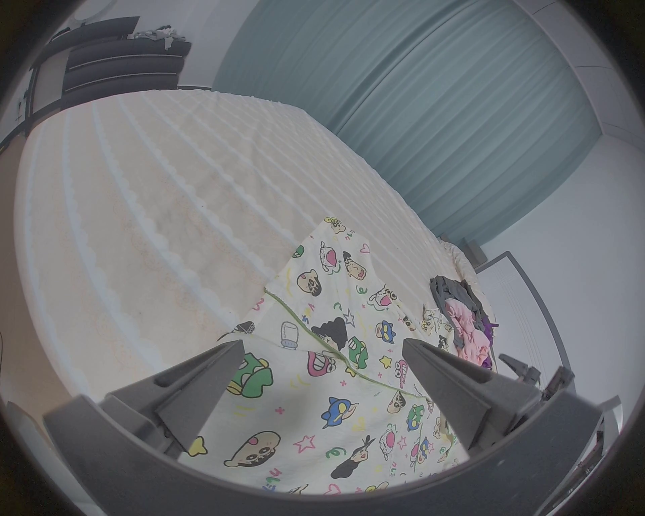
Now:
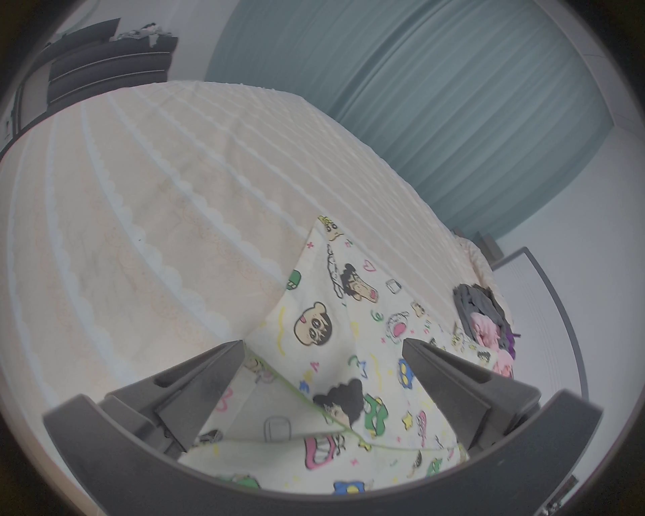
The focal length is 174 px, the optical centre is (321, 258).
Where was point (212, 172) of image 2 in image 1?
[244, 170]
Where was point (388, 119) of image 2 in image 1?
[381, 133]
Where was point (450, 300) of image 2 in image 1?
[426, 286]
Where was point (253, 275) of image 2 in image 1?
[277, 236]
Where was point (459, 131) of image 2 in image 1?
[445, 144]
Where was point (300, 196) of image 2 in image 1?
[305, 193]
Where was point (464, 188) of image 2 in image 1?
[449, 197]
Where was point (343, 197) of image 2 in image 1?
[336, 197]
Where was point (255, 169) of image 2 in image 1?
[273, 171]
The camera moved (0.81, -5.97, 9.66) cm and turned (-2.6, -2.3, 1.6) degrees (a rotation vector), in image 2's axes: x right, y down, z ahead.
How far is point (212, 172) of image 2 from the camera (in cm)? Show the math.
Same point in image 1: (244, 170)
Lens distortion: too large to triangulate
Estimated depth ≈ 19.8 cm
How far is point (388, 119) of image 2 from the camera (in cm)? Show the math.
Same point in image 1: (381, 133)
Lens distortion: too large to triangulate
Estimated depth ≈ 101.3 cm
